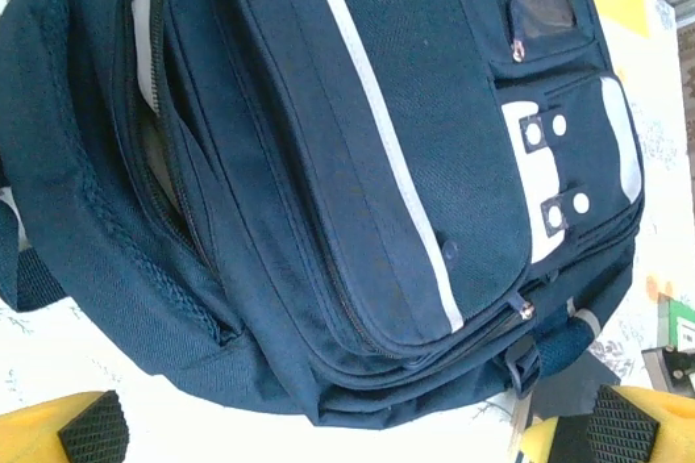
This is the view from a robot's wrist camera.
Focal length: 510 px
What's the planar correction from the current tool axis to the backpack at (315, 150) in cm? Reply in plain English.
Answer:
1.8 centimetres to the left and 0.4 centimetres up.
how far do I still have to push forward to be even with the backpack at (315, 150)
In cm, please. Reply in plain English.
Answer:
14.3 centimetres along the approach axis.
